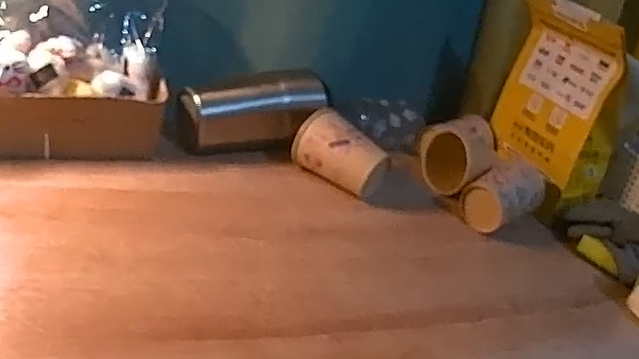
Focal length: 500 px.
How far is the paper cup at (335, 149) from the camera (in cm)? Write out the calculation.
Physical size ≈ 9.4 cm
Endpoints: (300, 128), (381, 177)
Apparent size = √((381 - 300)² + (177 - 128)²) = 95 px
Distance = focal length · physical size / apparent size = 500 · 9.4 / 95 = 49.5 cm
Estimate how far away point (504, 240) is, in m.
0.499
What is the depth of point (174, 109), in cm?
54.6
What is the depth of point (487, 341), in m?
0.357
